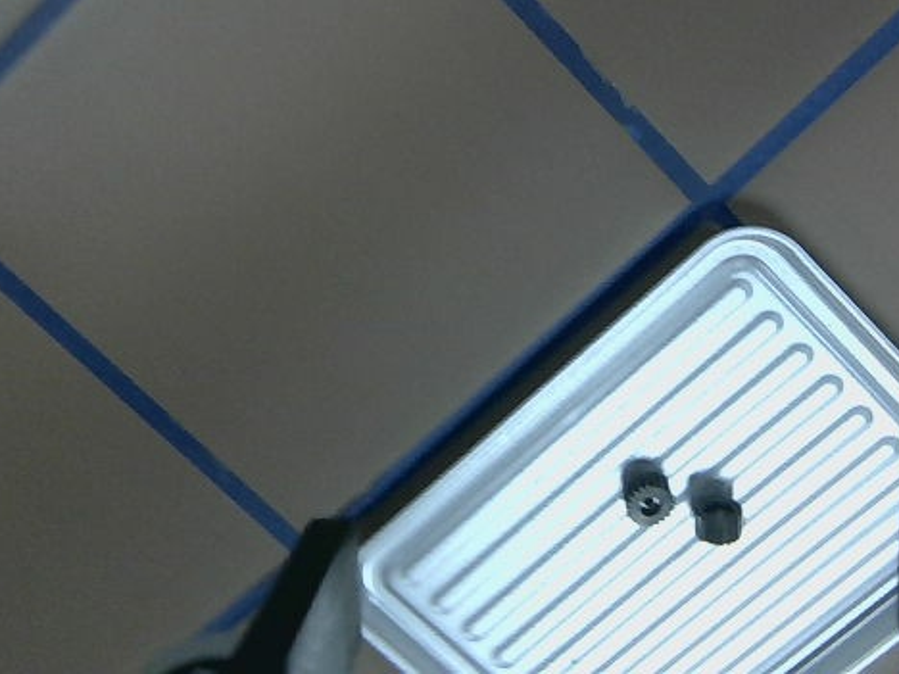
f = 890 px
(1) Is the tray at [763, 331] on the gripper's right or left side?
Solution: Right.
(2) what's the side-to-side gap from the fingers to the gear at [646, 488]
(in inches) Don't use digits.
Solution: One inch right.
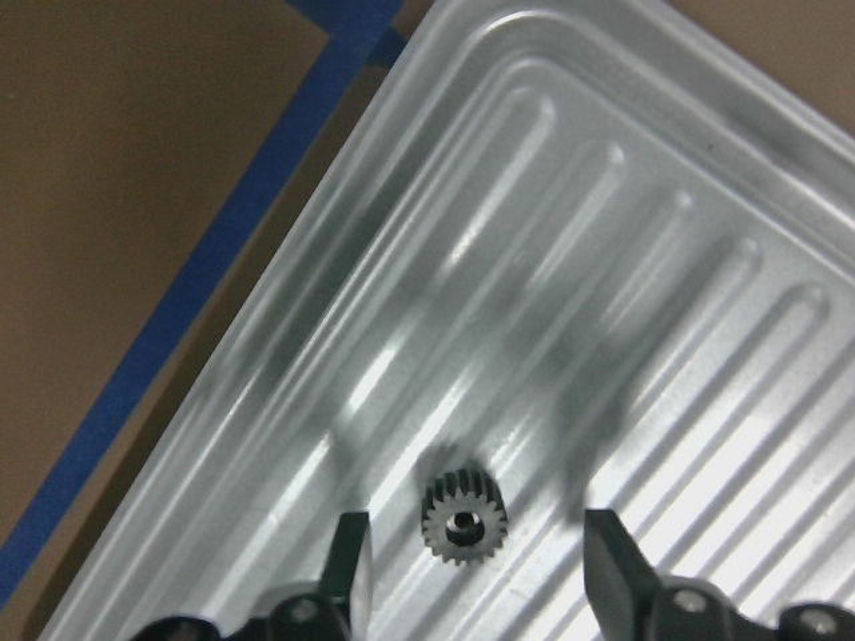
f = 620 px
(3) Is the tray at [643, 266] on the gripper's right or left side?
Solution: Right.
